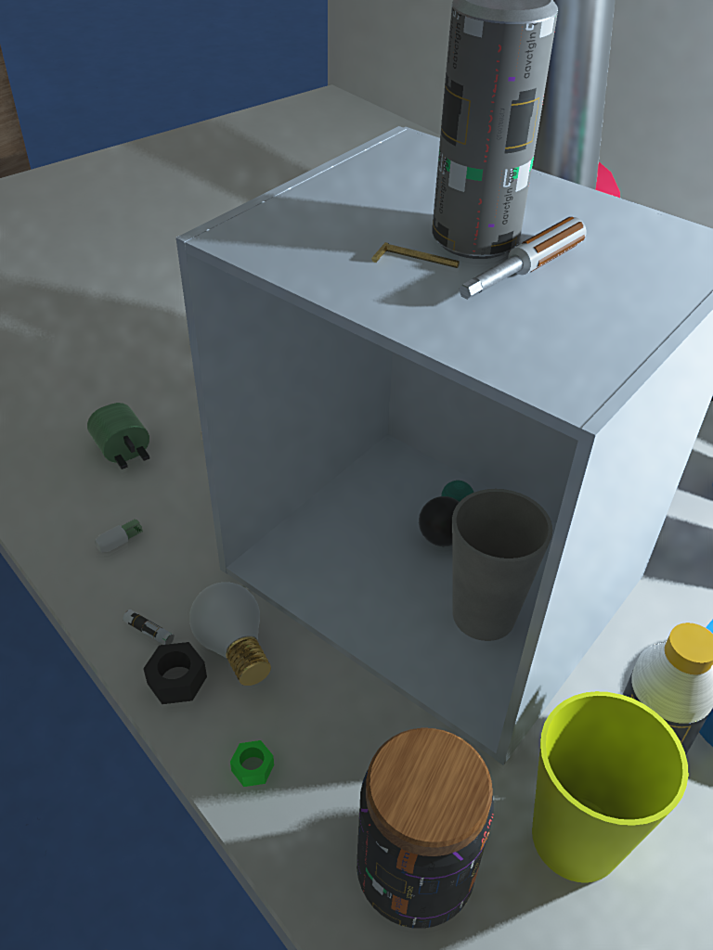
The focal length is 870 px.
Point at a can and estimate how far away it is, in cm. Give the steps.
Position in the image: (490, 122)
Opposite edges: (441, 122), (537, 131)
Size in the image = sqrt((537 - 441)**2 + (131 - 122)**2) = 96 px
Physical size ~ 5.2 cm
Distance from the camera = focal length * physical size / size in the image = 870 * 5.2 / 96 = 47.1 cm
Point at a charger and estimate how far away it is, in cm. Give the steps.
Position in the image: (119, 433)
Opposite edges: (101, 407), (134, 457)
Size in the image = sqrt((134 - 101)**2 + (457 - 407)**2) = 60 px
Physical size ~ 5.5 cm
Distance from the camera = focal length * physical size / size in the image = 870 * 5.5 / 60 = 79.8 cm
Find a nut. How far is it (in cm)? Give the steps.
Position in the image: (249, 752)
Opposite edges: (249, 742), (255, 784)
Size in the image = sqrt((255 - 249)**2 + (784 - 742)**2) = 42 px
Physical size ~ 2.8 cm
Distance from the camera = focal length * physical size / size in the image = 870 * 2.8 / 42 = 58.0 cm
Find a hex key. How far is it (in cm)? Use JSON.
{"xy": [414, 254], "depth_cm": 50.9}
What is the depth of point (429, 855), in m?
0.46
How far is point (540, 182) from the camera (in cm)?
58.8
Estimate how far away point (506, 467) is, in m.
0.77
